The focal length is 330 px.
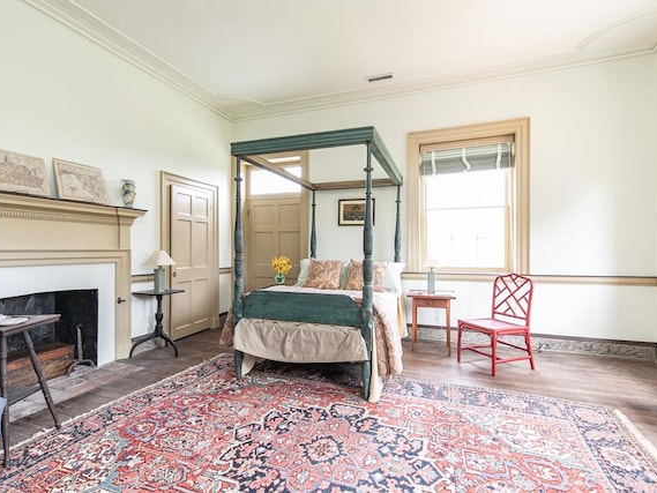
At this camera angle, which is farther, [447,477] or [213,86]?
[213,86]

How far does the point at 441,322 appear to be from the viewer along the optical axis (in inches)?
172

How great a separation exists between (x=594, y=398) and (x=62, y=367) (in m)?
4.67

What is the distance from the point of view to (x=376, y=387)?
2.61 meters

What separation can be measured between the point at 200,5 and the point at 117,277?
2824 millimetres

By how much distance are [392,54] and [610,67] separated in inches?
97.3

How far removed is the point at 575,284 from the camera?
3.89 meters

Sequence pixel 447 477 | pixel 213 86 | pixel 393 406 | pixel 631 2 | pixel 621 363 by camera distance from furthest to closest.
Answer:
pixel 213 86 → pixel 621 363 → pixel 631 2 → pixel 393 406 → pixel 447 477

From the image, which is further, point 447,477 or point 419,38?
point 419,38

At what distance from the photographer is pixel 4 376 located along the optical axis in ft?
6.01

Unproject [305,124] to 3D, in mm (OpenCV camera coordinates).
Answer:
(-364, -1904, 5067)

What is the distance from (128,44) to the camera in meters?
3.51

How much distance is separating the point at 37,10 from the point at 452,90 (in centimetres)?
448

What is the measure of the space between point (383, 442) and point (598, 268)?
3.42 metres

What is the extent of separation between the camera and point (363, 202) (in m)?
4.76

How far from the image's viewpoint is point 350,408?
2.47 meters

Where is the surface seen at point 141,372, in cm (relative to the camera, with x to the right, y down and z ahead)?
(-185, 124, 317)

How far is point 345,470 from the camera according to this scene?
1.78 metres

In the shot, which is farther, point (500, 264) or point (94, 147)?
point (500, 264)

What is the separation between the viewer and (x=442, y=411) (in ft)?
7.99

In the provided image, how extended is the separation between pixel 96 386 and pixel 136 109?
9.89 feet

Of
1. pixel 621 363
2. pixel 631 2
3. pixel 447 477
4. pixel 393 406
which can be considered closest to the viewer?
pixel 447 477

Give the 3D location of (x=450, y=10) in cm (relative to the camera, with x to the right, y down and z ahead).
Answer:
(113, -218, 305)
